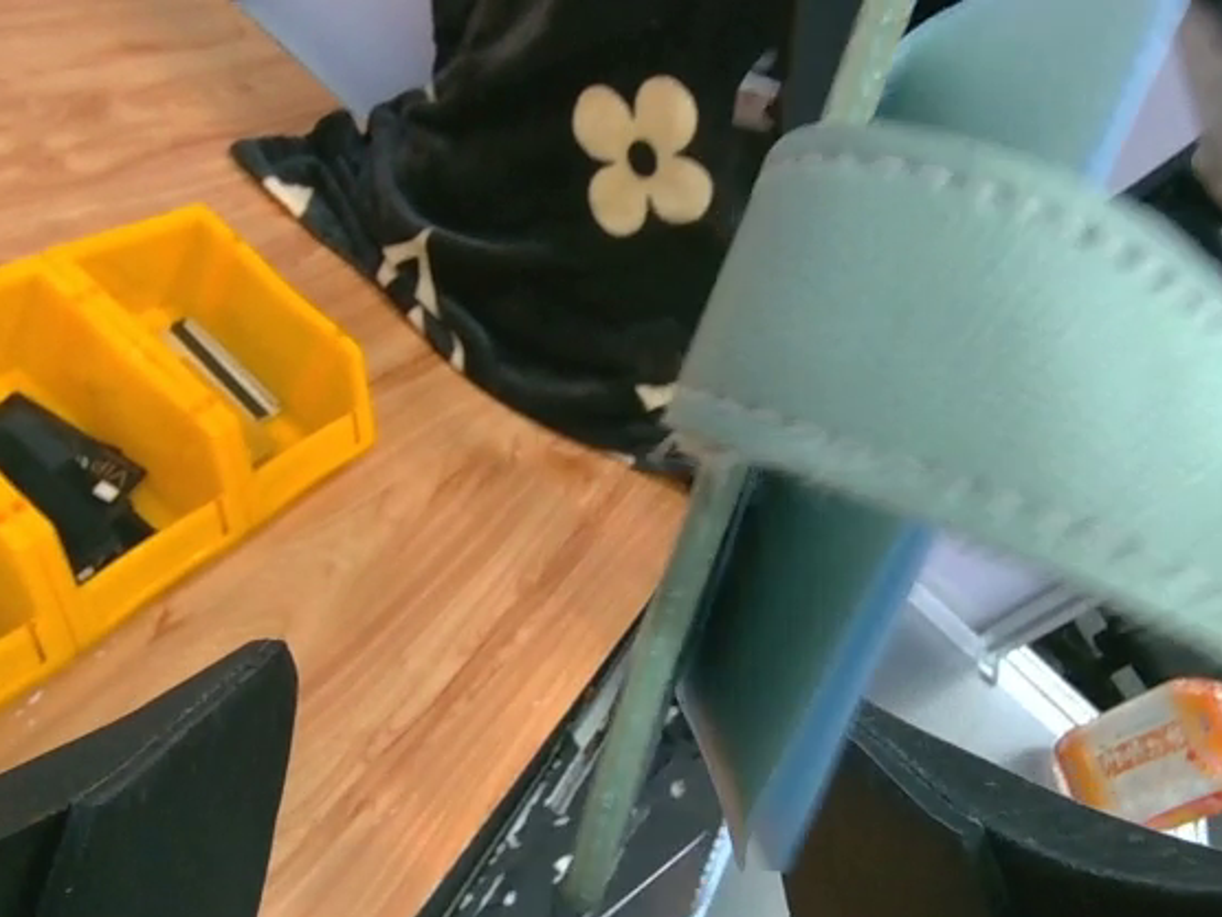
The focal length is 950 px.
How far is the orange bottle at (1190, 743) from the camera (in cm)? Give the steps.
Actual size: about 11.0 cm
Edge pixels: (1171, 680), (1213, 815)
Apparent size = sqrt((1213 - 1171)^2 + (815 - 680)^2) = 141 px
Distance = focal length * actual size / apparent size = 950 * 11.0 / 141 = 74.1 cm
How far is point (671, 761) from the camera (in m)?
0.631
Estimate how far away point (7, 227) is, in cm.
60.6
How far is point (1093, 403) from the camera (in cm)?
6.9
